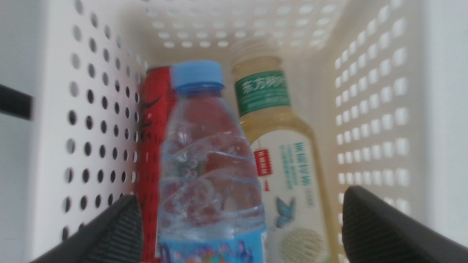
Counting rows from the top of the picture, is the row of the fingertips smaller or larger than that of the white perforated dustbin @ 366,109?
larger
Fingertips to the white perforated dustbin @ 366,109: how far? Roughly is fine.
approximately 6 inches
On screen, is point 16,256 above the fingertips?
no
